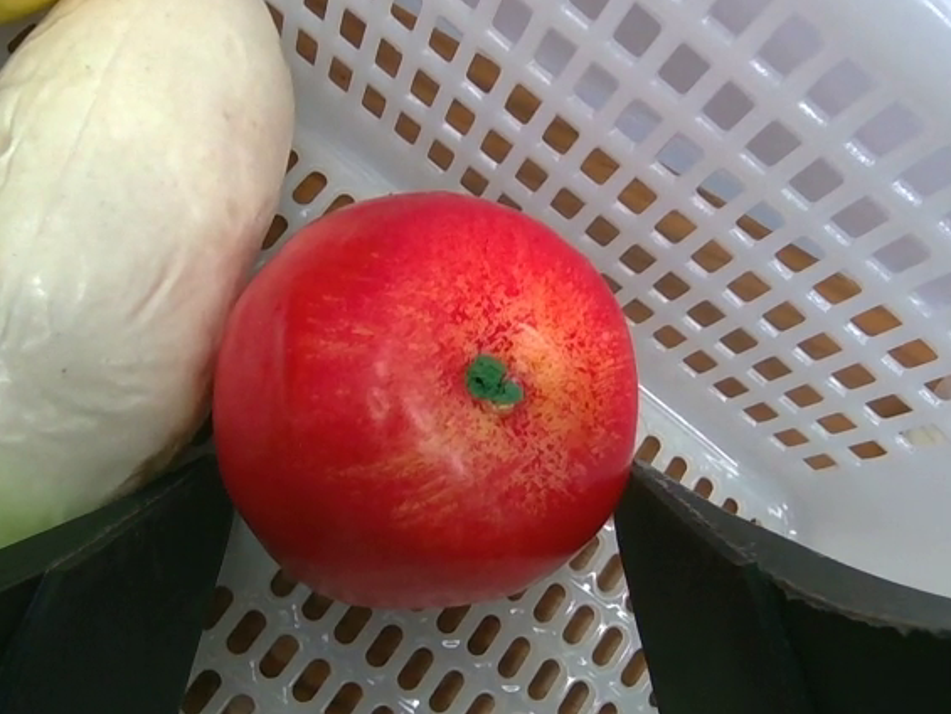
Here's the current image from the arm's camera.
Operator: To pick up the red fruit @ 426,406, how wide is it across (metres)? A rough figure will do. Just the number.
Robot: 0.07
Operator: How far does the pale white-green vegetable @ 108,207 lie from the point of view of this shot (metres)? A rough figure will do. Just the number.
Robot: 0.11
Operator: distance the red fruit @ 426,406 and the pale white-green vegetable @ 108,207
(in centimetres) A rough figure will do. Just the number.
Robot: 6
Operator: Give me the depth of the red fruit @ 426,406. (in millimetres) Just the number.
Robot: 92
